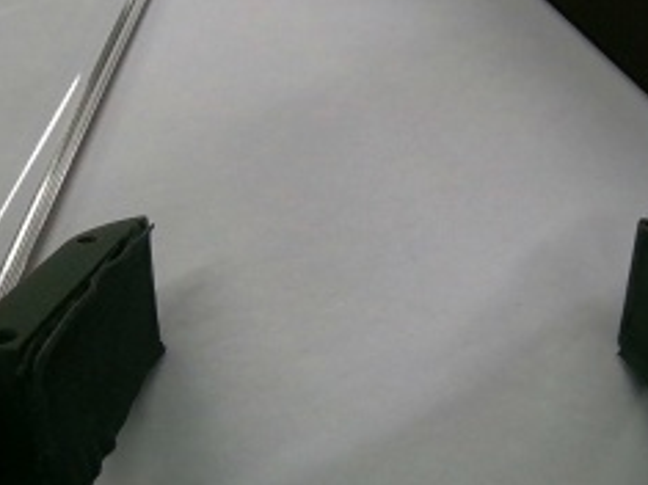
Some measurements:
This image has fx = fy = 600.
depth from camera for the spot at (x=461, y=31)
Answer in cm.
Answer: It's roughly 13.4 centimeters from the lens.
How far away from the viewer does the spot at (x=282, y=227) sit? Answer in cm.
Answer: The spot at (x=282, y=227) sits about 11.3 centimeters away.
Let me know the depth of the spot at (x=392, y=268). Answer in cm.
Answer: About 10.9 centimeters from the camera.
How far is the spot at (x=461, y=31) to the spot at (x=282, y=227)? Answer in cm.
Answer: It comes to 6.4 centimeters.
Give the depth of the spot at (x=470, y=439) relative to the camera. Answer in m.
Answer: I'd say 0.096 meters.
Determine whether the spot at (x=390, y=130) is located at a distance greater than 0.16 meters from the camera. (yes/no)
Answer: No
